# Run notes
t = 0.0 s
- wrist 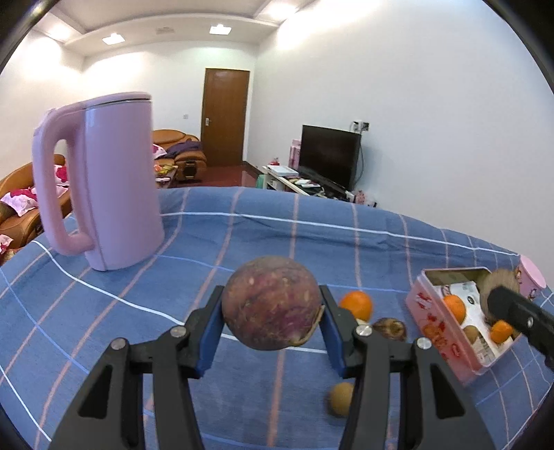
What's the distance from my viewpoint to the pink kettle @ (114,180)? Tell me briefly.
About 7.2 inches.
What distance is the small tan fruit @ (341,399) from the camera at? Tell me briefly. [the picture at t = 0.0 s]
Roughly 4.3 inches from the viewpoint.
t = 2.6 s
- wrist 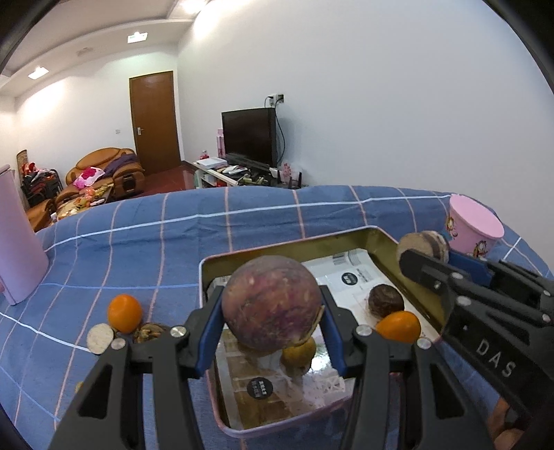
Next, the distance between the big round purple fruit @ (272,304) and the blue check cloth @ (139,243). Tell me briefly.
Around 9.5 inches.
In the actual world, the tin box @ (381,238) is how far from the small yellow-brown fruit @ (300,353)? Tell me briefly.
It comes to 6.3 inches.
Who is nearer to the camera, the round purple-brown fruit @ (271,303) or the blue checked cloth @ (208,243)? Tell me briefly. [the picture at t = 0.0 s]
Pretty sure it's the round purple-brown fruit.
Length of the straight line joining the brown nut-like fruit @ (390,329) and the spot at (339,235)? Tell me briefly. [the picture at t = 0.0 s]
That's roughly 5.9 inches.
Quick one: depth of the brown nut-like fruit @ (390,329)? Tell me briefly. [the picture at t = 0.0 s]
About 6.5 inches.
